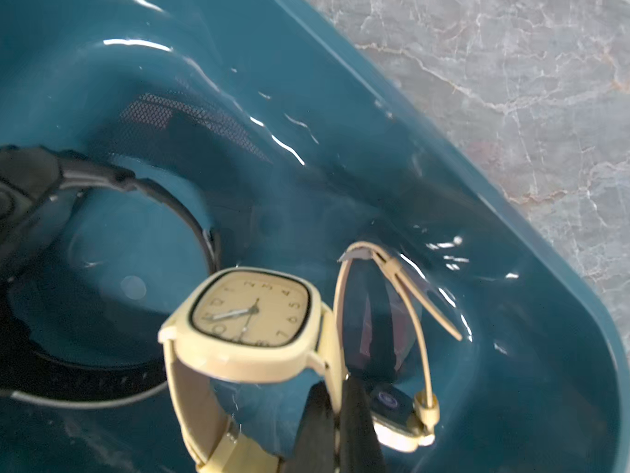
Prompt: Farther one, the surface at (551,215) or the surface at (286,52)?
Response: The surface at (551,215) sits farther back.

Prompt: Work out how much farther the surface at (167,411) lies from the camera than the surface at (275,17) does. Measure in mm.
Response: It's 53mm deeper.

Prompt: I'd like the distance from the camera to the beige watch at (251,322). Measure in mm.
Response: It's 76mm away.

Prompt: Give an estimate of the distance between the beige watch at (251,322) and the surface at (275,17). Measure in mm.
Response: 72mm

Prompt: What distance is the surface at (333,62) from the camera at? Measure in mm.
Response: 79mm.

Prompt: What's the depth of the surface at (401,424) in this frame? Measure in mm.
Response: Its depth is about 116mm.

